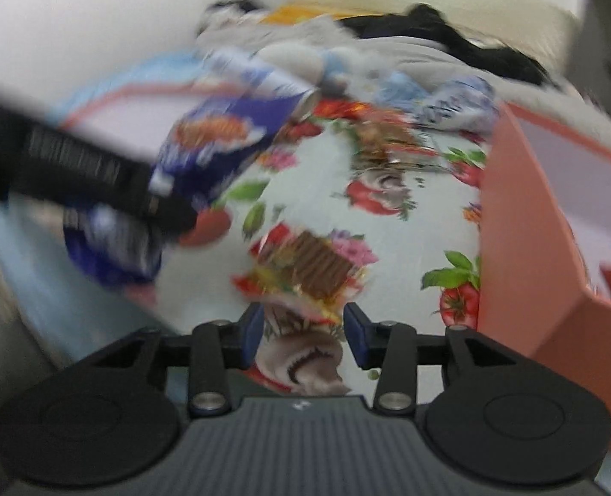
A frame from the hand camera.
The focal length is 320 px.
Operator: What's the distance to the spot at pixel (332, 291) from the camera position? (in millimetres)
Robot: That's 225 millimeters.
Operator: Do you think the spot at pixel (327, 386) or the spot at pixel (67, 79) is closer to the camera?
Robot: That would be the spot at pixel (327, 386).
Operator: distance from camera to the spot at pixel (193, 141)? (in millimetres)
Robot: I'd estimate 187 millimeters.
Operator: How far is the spot at pixel (538, 44) to the spot at pixel (265, 191)? (in millimetres)
Robot: Just about 1976 millimeters.
Operator: Depth of the spot at pixel (265, 191) from the viewer? (in millimetres)
Robot: Depth: 328 millimeters.
Operator: What's the depth to the spot at pixel (114, 199)? (in millimetres)
Robot: Around 100 millimeters.
